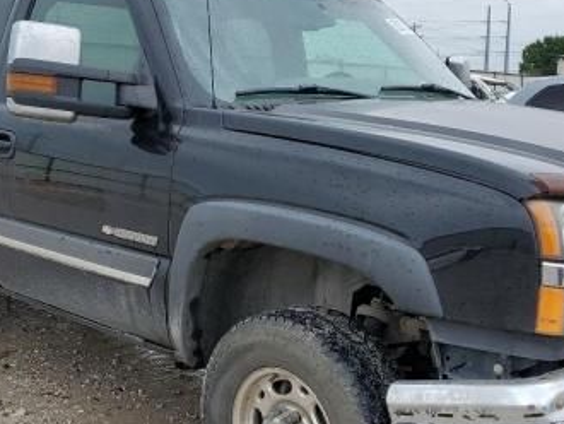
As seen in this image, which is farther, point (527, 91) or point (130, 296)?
point (527, 91)

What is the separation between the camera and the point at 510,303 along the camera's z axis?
2.23 meters

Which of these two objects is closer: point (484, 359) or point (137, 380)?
point (484, 359)

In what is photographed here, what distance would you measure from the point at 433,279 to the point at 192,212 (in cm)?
93

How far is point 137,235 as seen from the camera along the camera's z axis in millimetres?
3196

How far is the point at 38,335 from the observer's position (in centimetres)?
518

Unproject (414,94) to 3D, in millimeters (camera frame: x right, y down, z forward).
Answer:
(532, -467, 3655)

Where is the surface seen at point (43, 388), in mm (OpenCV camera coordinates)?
(-1158, 859, 4338)

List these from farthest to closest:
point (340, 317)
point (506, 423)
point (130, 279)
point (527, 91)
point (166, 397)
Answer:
point (527, 91)
point (166, 397)
point (130, 279)
point (340, 317)
point (506, 423)

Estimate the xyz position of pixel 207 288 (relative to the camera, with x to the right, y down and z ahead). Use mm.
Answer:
(-254, 261, 3077)

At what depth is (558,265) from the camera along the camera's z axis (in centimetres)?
217

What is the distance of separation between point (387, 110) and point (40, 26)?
1203mm

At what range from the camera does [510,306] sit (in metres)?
2.23

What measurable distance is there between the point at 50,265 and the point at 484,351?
6.37ft

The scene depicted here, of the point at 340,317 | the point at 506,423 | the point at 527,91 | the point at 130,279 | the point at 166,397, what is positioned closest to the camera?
the point at 506,423

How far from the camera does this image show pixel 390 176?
8.06 feet

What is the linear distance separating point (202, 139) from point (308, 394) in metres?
0.90

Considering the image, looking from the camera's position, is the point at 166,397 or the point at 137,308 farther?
the point at 166,397

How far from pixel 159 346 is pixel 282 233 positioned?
898 mm

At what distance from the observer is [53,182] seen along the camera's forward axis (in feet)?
11.5

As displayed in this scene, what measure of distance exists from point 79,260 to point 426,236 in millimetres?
1591

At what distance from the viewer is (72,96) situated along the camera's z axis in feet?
10.2

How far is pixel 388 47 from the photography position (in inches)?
154
